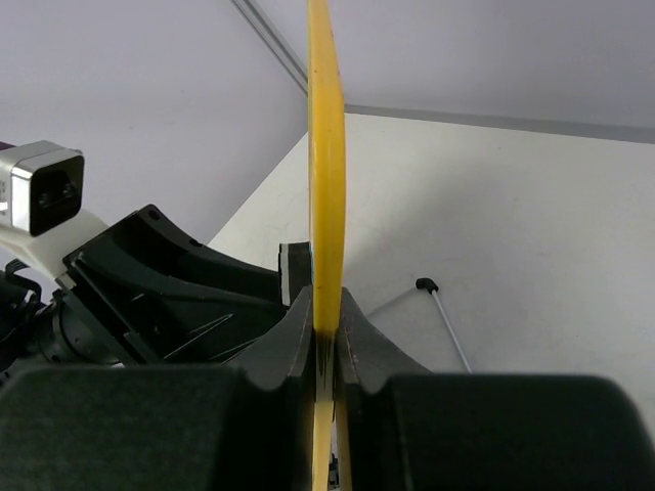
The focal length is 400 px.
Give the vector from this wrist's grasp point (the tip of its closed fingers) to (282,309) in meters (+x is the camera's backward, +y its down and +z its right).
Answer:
(-0.079, 0.016, -0.025)

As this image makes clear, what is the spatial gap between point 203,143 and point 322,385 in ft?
2.548

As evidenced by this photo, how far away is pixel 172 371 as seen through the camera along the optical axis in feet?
0.110

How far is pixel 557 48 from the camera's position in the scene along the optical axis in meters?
0.385

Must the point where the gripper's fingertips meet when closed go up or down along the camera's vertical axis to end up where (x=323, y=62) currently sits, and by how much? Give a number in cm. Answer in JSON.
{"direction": "up", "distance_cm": 5.9}

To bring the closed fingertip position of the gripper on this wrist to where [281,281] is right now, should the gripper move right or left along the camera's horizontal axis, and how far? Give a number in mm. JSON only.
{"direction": "left", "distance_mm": 27}

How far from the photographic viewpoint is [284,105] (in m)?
0.848

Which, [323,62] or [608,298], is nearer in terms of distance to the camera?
[323,62]

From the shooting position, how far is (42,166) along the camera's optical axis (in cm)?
19.7

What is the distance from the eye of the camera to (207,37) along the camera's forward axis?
732mm

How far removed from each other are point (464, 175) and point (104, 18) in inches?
24.81

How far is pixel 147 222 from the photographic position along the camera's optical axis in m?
0.248

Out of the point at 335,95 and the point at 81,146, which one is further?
the point at 81,146

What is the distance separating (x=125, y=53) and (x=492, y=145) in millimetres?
622

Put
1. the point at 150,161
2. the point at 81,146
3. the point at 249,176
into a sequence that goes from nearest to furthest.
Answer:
the point at 81,146 < the point at 150,161 < the point at 249,176

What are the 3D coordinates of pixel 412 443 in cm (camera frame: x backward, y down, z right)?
(-2.9, 1.4, 0.6)

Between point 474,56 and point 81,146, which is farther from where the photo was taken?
point 81,146

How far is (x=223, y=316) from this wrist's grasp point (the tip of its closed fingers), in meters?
0.099

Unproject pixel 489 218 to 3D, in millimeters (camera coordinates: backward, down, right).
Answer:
(-420, -34, 170)

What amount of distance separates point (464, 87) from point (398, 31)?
0.114 m

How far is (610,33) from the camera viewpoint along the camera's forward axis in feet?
1.114

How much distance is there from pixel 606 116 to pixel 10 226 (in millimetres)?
509

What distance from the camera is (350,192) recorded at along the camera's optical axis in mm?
609

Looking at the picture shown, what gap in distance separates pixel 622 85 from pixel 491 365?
28.9 centimetres

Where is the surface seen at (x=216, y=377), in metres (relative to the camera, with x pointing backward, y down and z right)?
(-0.032, 0.010, -0.009)

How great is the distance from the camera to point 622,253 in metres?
0.319

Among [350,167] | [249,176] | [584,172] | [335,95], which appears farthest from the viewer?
[249,176]
